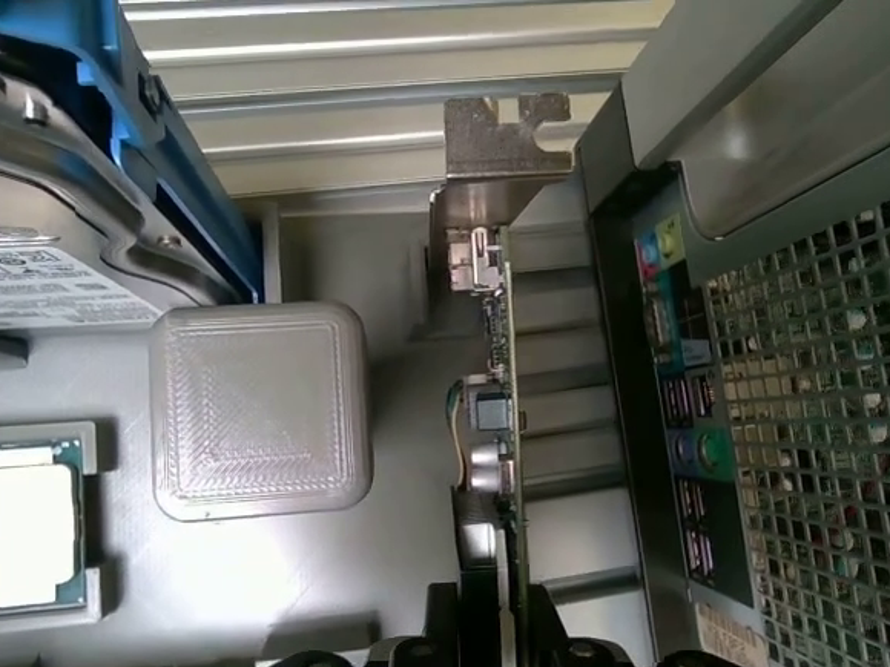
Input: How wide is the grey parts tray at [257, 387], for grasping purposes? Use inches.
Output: Looks like 1.1 inches.
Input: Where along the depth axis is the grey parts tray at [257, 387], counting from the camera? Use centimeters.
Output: 8.3 centimeters or so.
